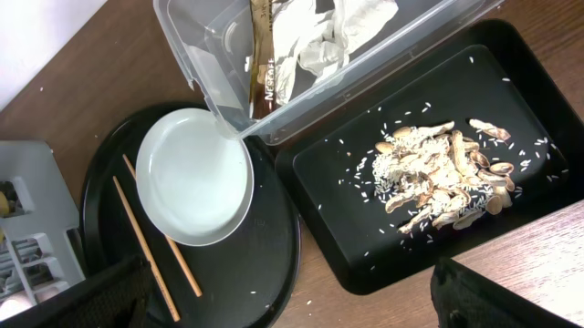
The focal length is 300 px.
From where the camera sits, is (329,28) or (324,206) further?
(324,206)

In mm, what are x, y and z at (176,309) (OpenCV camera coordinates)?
(-168, 218, 438)

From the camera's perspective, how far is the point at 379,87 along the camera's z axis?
0.339 metres

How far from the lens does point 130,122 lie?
432 millimetres

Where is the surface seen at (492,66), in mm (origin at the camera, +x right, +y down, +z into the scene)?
(213, -102, 307)

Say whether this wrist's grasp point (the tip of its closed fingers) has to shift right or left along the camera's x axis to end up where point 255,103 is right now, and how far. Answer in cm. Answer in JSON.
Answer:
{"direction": "left", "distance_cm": 4.0}

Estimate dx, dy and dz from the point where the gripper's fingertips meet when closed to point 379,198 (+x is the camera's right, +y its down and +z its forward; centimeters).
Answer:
(10.5, 0.6, 25.1)

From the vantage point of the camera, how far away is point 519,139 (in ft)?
0.992

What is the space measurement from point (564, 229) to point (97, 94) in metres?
0.639

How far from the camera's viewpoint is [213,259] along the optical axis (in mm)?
414

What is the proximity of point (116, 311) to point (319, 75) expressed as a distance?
319 millimetres

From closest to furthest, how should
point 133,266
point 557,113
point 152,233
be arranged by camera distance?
point 133,266 → point 557,113 → point 152,233

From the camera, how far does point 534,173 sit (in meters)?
0.300

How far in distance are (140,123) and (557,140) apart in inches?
20.03

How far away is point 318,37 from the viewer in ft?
1.110

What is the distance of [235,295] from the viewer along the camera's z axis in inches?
15.99

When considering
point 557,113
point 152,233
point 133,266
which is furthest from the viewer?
point 152,233

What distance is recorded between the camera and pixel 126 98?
456mm

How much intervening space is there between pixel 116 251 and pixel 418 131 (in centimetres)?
47.6

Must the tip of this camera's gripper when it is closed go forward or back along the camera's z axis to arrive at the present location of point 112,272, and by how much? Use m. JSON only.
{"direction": "back", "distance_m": 0.018}

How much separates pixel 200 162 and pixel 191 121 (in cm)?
5.9

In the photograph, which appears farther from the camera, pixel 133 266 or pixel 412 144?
pixel 412 144

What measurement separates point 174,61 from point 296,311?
386 mm

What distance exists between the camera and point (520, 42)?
28.6 cm

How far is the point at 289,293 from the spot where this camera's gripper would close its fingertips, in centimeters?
30.7

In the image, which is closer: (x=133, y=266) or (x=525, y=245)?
(x=133, y=266)

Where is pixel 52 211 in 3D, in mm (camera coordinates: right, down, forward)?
(-372, 76, 460)
